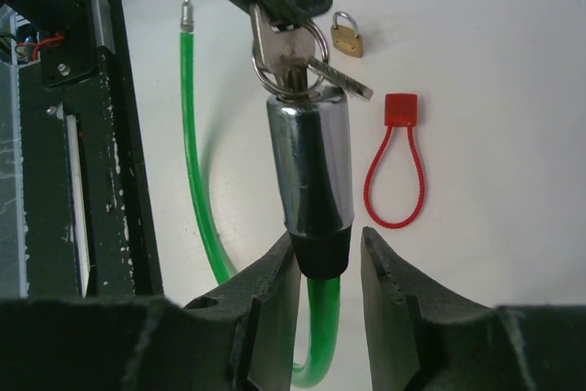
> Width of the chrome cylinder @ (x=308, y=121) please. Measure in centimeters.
I'd say 2.0 centimeters.
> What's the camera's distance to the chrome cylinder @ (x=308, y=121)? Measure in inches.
That's 3.4 inches.
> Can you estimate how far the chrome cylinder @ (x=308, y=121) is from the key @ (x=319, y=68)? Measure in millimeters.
Around 14 millimeters.
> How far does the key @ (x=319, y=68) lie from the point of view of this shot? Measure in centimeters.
I'd say 8.7 centimeters.
